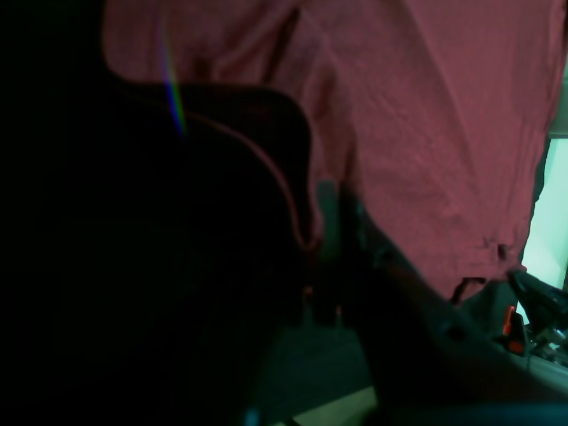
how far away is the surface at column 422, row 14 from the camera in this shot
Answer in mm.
Relative to the camera, the surface at column 422, row 14 sits at a depth of 219 millimeters.
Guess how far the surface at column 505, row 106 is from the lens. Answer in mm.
Relative to the camera, the surface at column 505, row 106 sits at a depth of 383 millimeters.
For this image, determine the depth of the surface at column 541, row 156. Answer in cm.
The z-distance from the camera to the surface at column 541, row 156 is 54.4 centimeters.
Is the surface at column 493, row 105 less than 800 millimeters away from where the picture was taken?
yes
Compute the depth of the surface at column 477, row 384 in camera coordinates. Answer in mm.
The z-distance from the camera to the surface at column 477, row 384 is 53 millimeters.
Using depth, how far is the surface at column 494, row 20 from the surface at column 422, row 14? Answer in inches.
Going straight from the surface at column 494, row 20 to the surface at column 422, row 14 covers 6.5 inches.
